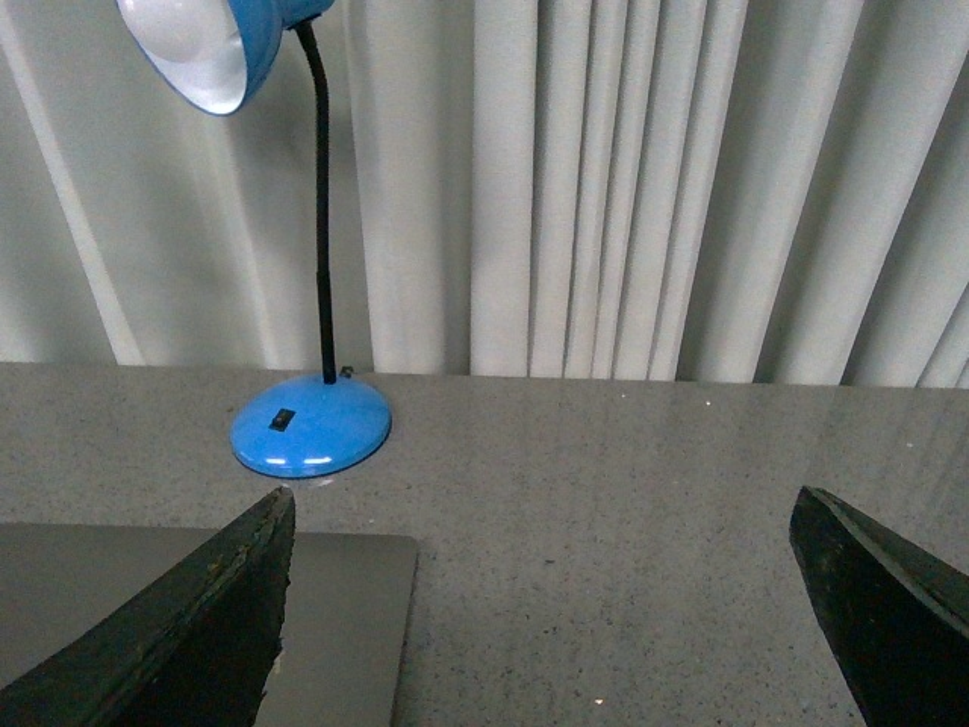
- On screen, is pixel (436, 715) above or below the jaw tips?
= below
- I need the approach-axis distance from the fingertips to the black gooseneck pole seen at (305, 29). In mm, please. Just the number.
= 400
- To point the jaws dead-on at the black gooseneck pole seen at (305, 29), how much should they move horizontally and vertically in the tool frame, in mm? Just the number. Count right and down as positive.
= -134, -67
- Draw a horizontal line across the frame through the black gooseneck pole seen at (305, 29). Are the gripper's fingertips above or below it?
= below
